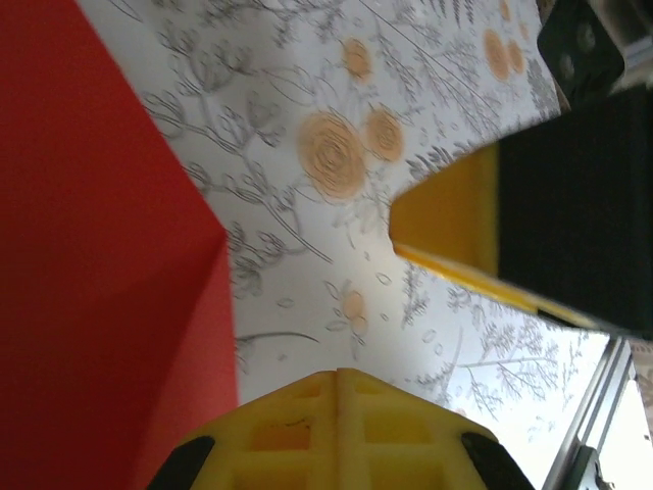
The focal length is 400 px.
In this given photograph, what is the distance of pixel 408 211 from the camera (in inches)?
4.67

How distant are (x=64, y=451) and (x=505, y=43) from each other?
381 millimetres

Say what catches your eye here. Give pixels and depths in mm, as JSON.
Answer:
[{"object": "red paper", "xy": [101, 286], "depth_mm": 103}]

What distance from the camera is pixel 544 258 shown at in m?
0.092

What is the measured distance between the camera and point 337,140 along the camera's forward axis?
178mm

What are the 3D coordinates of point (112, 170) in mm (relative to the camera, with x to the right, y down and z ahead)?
(-60, -21, 109)

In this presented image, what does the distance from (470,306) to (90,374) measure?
7.98 inches

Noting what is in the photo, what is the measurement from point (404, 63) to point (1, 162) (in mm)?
194

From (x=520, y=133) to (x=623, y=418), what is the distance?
484mm

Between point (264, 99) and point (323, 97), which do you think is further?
point (323, 97)

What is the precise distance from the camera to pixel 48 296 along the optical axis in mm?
95

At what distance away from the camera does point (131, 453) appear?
10.4cm

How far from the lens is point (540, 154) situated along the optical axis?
95mm

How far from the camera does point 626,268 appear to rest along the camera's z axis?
3.40 inches

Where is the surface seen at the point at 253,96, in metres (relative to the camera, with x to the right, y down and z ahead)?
(-0.029, -0.056, 0.150)

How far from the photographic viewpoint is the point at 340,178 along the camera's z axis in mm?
176

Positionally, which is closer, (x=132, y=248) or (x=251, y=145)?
(x=132, y=248)

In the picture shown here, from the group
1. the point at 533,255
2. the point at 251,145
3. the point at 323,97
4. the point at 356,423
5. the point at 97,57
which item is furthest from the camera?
the point at 323,97
